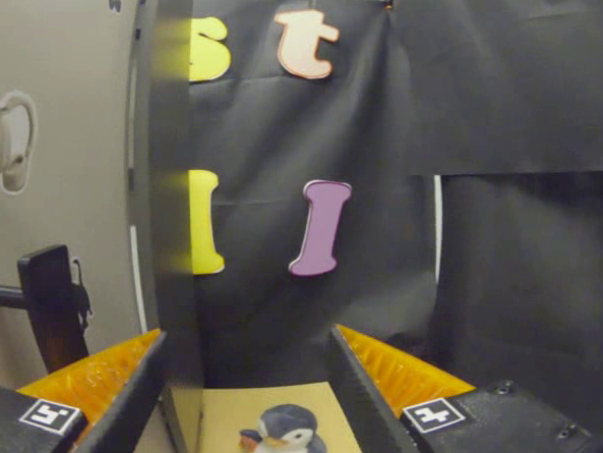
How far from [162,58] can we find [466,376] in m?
1.020

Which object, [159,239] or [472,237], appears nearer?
[159,239]

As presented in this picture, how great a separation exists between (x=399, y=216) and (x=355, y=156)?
9.33 inches

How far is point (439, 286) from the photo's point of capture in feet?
3.020

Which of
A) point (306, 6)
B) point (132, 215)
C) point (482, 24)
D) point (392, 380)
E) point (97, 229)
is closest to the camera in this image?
point (392, 380)

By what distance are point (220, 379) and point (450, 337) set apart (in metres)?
0.692

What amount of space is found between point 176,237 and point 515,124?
2.294 feet

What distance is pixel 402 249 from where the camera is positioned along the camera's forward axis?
958 mm

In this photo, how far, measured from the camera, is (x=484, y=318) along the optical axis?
702 mm

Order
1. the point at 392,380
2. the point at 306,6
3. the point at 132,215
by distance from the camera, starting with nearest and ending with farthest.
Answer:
the point at 392,380, the point at 132,215, the point at 306,6

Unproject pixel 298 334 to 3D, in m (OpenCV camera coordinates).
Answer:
(0.001, 0.363, 0.930)

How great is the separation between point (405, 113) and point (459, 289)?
1.929 feet

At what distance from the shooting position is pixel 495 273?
2.225 ft

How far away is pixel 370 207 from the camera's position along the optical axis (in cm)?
92.1

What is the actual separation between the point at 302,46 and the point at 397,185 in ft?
1.756

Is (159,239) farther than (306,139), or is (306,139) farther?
(306,139)

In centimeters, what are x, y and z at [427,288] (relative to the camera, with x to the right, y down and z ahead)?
(41.3, 22.7, 99.1)

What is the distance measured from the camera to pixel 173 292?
1.332ft

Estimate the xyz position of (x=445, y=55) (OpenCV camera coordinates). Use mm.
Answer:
(406, -489, 693)

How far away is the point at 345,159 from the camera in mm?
888

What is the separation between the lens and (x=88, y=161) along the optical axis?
198mm

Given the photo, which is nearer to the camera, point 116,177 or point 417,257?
point 116,177

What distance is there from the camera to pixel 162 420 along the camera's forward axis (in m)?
0.337
